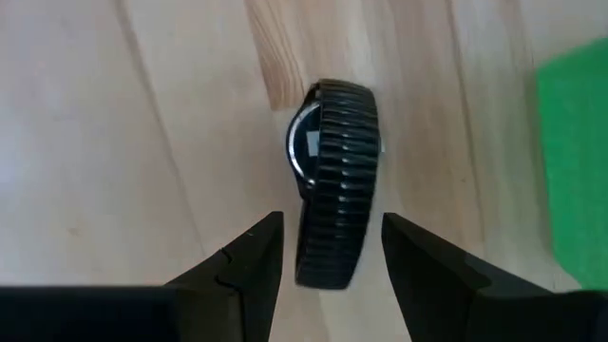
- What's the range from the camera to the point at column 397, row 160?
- Estimated at 5.1 inches.
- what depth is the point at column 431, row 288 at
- Its depth is about 2.8 inches.
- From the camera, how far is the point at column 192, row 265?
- Looks like 5.2 inches.
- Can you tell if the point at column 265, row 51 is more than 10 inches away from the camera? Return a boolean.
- false
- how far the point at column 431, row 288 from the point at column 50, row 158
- Straight line: 5.7 inches.
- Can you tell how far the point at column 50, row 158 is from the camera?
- Approximately 4.8 inches.
